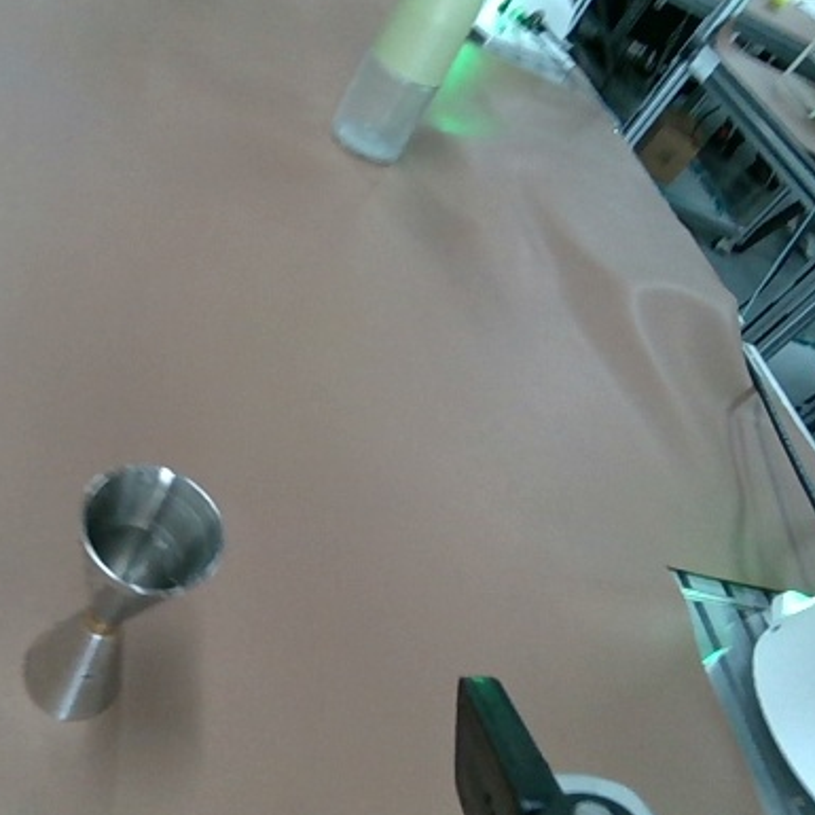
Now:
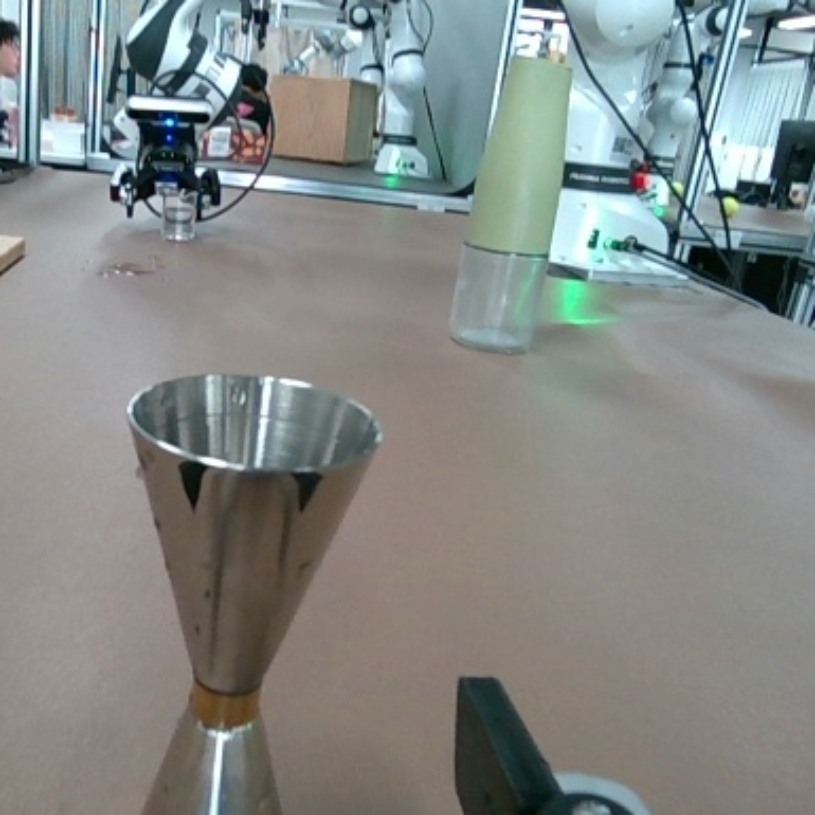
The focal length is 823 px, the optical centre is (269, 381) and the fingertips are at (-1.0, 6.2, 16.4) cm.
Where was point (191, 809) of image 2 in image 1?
[72, 663]
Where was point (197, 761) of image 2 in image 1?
[84, 640]
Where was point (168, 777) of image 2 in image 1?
[63, 637]
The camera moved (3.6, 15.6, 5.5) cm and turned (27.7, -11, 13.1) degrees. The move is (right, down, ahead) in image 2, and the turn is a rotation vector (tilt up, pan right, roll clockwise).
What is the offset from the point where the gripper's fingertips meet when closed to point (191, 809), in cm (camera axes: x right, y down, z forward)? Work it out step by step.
Same point in image 1: (72, 663)
Lens distortion: small
With the camera's turn undone = (72, 663) rotated by (-27.7, 11, -13.1) degrees = (342, 1270)
Shift in y = 1270 - 809 = 461 px
Pixels from centre = 1270 - 381 = 889 px
Depth = (focal length · move down - pixels from centre · move ahead) / shift = (823 · 15.6 - 889 · 5.5) / 461 = (12838.8 - 4889.5) / 461 = 7949.3 / 461 = 17.2 cm
Right of the camera = (x - centre x) · depth / focal length = (191 - 269) · 17.2 / 823 = -1.6 cm
Down from the camera = (y - centre y) · depth / focal length = (809 - 381) · 17.2 / 823 = 8.9 cm
From the fingertips = (right, down, depth) - fingertips = (-1.6, 8.9, 17.2) - (-1.0, 6.2, 16.4) = (-0.6, 2.7, 0.8) cm
Between the fingers? no
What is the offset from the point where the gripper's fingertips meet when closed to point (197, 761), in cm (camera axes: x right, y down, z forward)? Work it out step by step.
Same point in image 1: (84, 640)
Lens distortion: small
With the camera's turn undone = (84, 640) rotated by (-27.7, 11, -13.1) degrees = (351, 1226)
Shift in y = 1226 - 761 = 465 px
Pixels from centre = 1226 - 381 = 845 px
Depth = (focal length · move down - pixels from centre · move ahead) / shift = (823 · 15.6 - 845 · 5.5) / 465 = (12838.8 - 4647.5) / 465 = 8191.3 / 465 = 17.6 cm
Right of the camera = (x - centre x) · depth / focal length = (197 - 269) · 17.6 / 823 = -1.5 cm
Down from the camera = (y - centre y) · depth / focal length = (761 - 381) · 17.6 / 823 = 8.1 cm
From the fingertips = (right, down, depth) - fingertips = (-1.5, 8.1, 17.6) - (-1.0, 6.2, 16.4) = (-0.5, 1.9, 1.2) cm
Between the fingers? no
